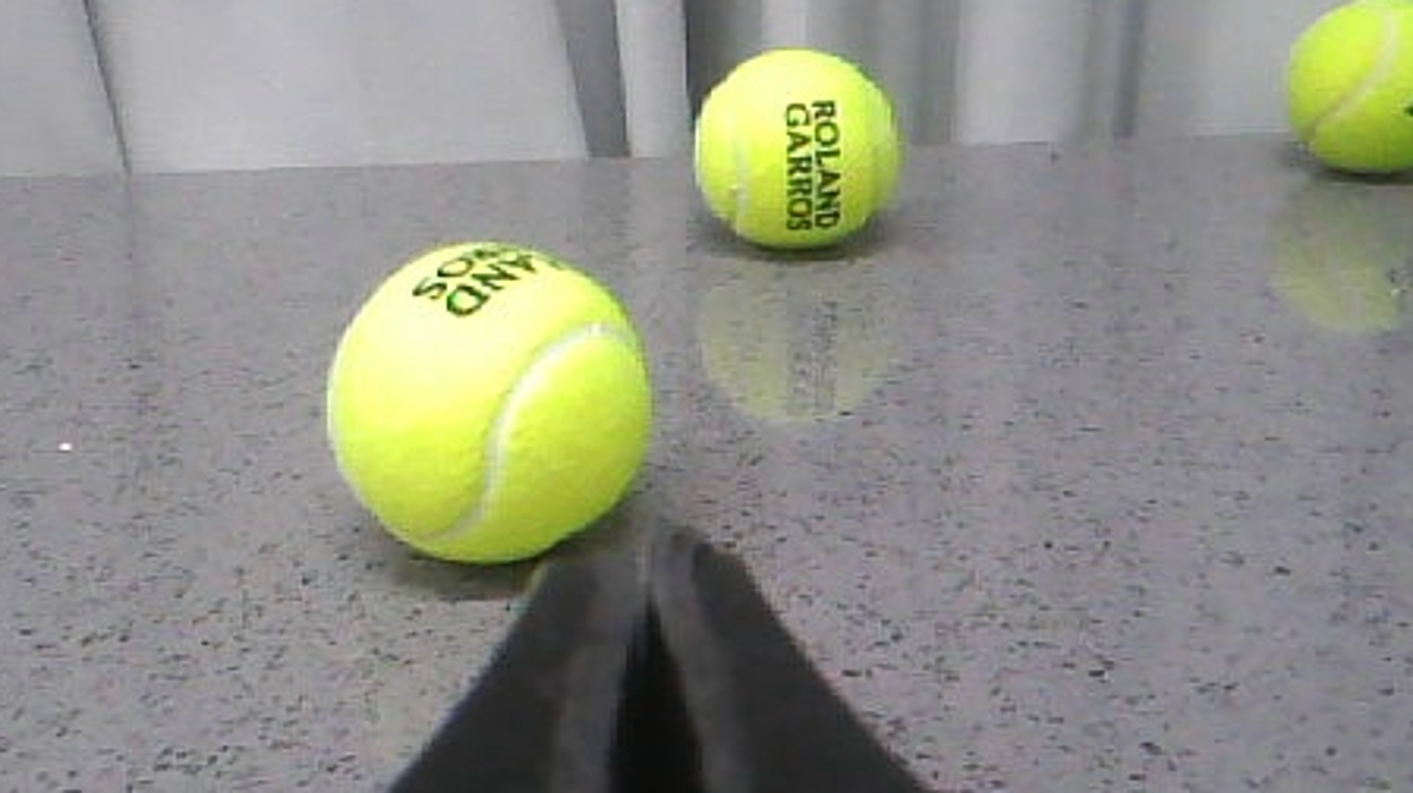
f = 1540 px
**Question:** Tell me the distance between the camera and the tennis ball located at (486,382).
**Answer:** 0.299 m.

**Question:** Planning a pinch grasp on the tennis ball located at (486,382): how wide is it?
**Answer:** 0.065 m.

